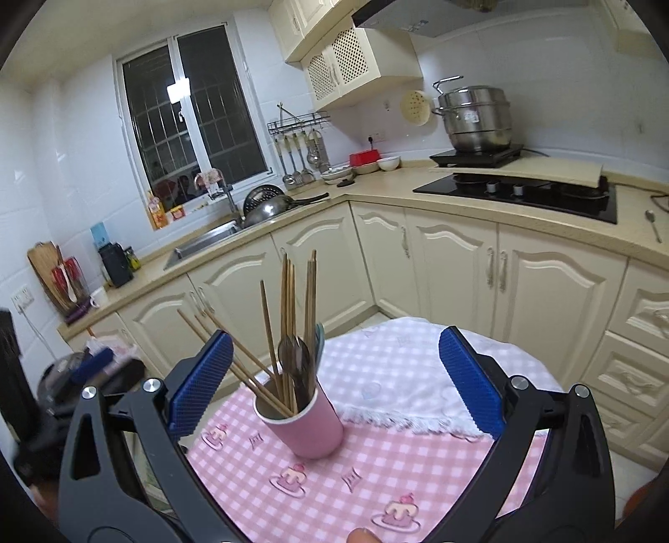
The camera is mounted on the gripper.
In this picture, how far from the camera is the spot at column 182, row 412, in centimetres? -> I'd say 6.0 cm.
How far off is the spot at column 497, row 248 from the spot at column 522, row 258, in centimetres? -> Around 8.7 cm, point to point.
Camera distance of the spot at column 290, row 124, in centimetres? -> Its depth is about 156.8 cm.
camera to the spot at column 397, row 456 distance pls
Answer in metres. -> 0.238 m.
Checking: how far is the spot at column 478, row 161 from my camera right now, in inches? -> The camera is 28.2 in from the spot at column 478, row 161.
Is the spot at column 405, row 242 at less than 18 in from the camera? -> No
